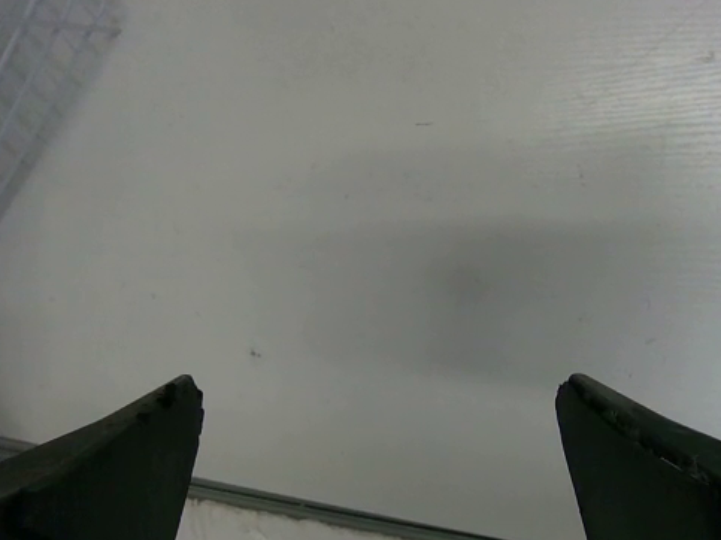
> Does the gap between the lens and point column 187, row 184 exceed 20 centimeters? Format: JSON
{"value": true}
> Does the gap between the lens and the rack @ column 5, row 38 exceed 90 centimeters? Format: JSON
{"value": false}
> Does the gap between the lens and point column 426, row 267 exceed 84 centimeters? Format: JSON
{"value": false}
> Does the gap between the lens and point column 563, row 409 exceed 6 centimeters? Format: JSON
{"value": true}
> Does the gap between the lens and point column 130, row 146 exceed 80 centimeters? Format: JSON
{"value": false}
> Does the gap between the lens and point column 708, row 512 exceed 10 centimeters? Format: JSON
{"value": false}
